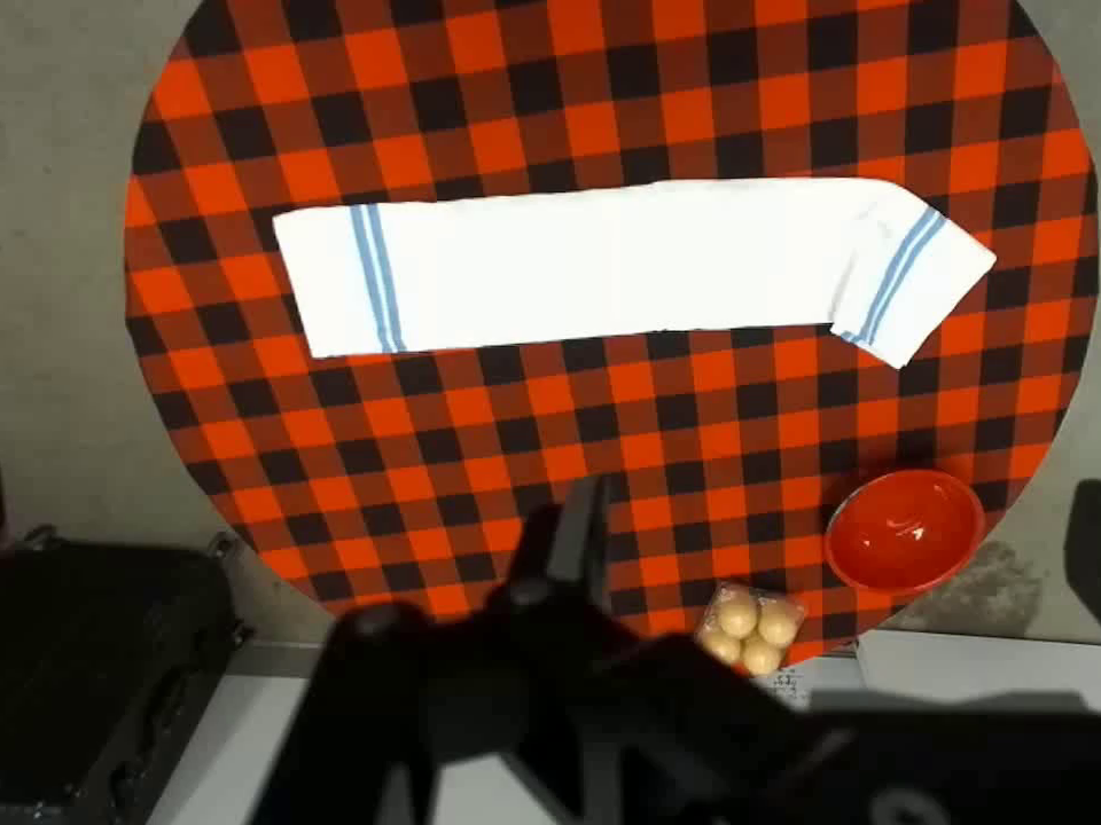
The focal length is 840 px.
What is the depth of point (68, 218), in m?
1.426
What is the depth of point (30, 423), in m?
1.604
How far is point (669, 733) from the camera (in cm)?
8.6
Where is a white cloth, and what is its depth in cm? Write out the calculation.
Position in the image: (785, 250)
Opposite edges: (285, 262), (983, 274)
Size in pixels = sqrt((983 - 285)^2 + (274 - 262)^2) = 698 px
True size: about 62.8 cm
Depth = focal length * true size / size in pixels = 840 * 62.8 / 698 = 75.6 cm
